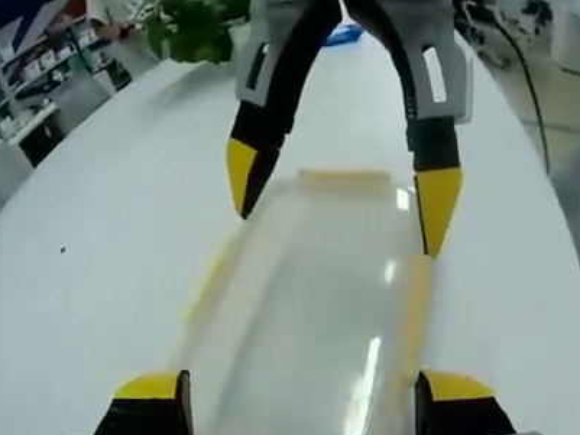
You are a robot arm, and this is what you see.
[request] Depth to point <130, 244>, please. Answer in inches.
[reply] 12.2 inches
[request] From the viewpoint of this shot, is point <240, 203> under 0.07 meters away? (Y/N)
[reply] N
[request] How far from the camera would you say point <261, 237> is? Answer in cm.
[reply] 26.6 centimeters
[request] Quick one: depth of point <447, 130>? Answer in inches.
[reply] 4.6 inches
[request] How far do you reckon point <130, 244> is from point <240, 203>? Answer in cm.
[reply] 20.2 centimeters
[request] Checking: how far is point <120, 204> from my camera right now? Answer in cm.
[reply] 37.8 centimeters
